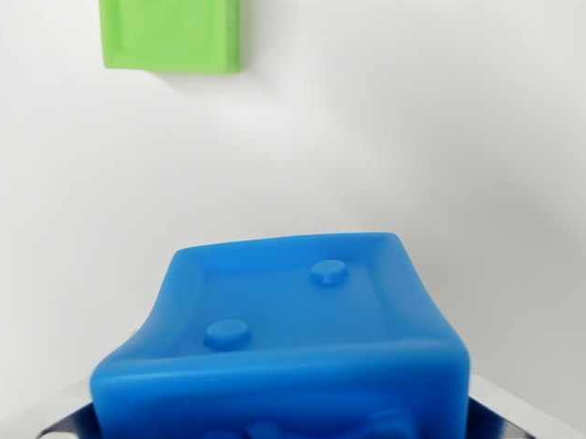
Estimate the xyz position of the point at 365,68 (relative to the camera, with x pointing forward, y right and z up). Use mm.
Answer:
(255, 39, 82)

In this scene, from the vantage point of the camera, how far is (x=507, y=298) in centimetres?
29.3

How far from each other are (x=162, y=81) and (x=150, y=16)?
2.20 inches

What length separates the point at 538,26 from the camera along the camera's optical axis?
249 mm

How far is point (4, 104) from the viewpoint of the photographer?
263 mm

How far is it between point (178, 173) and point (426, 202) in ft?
0.479

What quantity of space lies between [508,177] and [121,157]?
22.2cm

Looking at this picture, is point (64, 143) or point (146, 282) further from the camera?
point (146, 282)

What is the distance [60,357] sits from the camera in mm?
307

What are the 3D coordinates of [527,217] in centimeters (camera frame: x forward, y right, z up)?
(27.8, 13.9, 0.1)

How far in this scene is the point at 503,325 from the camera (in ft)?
0.977

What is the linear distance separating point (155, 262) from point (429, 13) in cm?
21.0

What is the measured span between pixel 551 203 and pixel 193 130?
212 millimetres

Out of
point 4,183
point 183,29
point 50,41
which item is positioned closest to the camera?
point 183,29

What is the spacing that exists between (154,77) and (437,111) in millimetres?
157

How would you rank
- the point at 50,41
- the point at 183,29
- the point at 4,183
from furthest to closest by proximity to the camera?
the point at 4,183 > the point at 50,41 > the point at 183,29

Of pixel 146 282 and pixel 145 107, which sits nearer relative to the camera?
pixel 145 107

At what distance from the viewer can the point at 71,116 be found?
0.867ft

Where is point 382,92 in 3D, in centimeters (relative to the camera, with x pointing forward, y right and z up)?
(25.9, 4.9, 7.0)

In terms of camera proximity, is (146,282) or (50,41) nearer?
(50,41)

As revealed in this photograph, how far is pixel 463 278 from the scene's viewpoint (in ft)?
0.949

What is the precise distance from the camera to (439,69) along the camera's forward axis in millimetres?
255

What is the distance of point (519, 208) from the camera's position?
27.6cm
